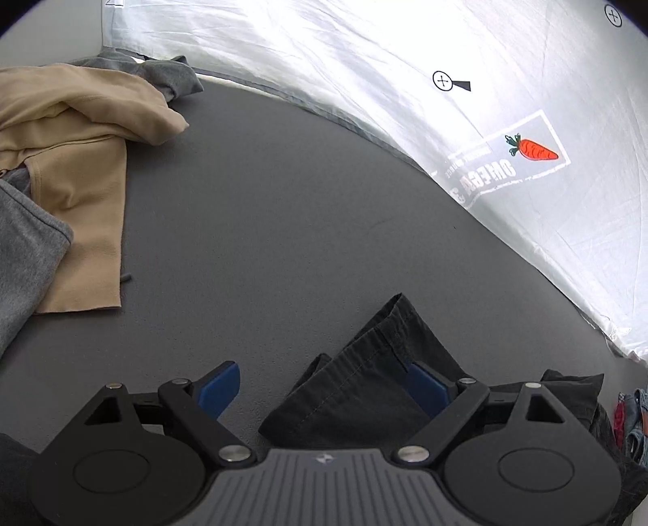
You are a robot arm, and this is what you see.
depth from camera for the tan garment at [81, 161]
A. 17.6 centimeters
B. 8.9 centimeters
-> A
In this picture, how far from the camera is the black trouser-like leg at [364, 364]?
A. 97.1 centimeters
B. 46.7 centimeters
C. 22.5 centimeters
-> C
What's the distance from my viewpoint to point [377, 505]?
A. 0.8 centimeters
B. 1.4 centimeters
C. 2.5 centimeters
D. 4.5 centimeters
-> D
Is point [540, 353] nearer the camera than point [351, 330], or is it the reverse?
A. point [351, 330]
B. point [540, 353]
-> A
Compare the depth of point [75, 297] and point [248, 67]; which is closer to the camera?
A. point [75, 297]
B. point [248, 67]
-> A
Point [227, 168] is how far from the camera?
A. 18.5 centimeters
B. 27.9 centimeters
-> B
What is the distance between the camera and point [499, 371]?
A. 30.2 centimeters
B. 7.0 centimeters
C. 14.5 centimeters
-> A
